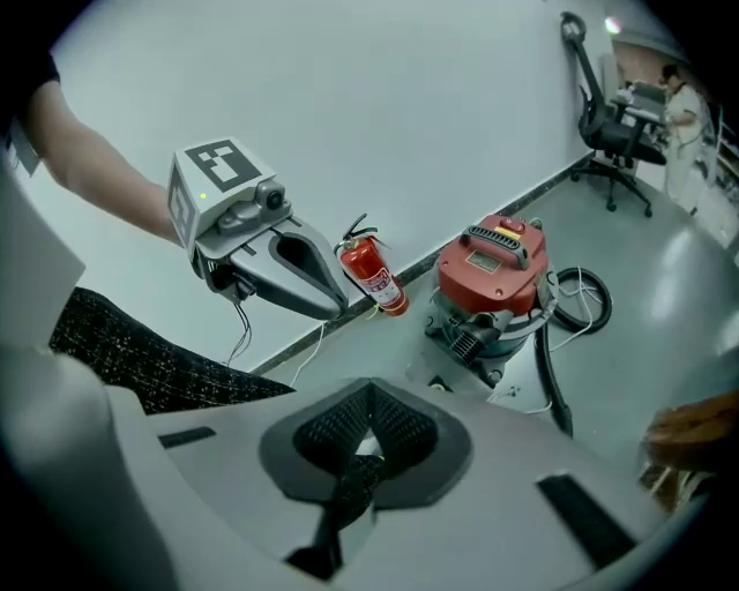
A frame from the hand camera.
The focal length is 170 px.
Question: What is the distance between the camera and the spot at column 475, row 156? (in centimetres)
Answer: Approx. 53.2 centimetres.

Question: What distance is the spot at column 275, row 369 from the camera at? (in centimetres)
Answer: Approx. 96.8 centimetres.

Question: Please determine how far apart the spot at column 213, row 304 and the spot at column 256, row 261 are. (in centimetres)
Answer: Approx. 76.8 centimetres.

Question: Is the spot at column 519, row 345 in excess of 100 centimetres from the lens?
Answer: No.

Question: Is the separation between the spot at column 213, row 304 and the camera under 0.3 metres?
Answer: No.

